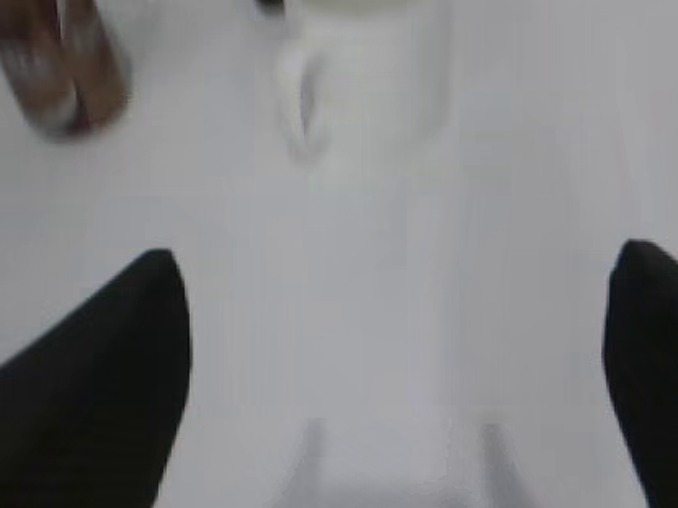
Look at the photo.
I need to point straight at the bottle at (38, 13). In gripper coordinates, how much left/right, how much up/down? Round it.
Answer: 17 centimeters to the left and 3 centimeters down
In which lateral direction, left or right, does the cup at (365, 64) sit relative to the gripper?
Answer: left
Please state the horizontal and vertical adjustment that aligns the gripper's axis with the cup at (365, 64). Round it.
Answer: 1 centimeter to the left and 5 centimeters down
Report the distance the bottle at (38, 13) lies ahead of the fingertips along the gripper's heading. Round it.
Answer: 29 centimeters
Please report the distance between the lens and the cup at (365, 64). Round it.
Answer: 39 centimeters
